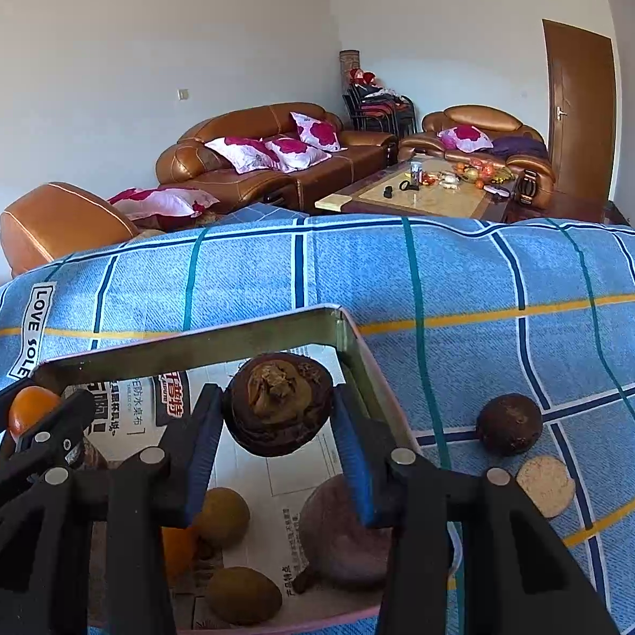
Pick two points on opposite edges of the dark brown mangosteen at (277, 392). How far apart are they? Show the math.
True size ~ 3.8 cm
Opposite edges: (271, 457), (282, 352)
Apparent size = sqrt((282 - 271)**2 + (457 - 352)**2) = 106 px
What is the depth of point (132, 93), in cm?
180.8
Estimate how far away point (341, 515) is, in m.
0.089
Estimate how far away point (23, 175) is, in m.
1.480
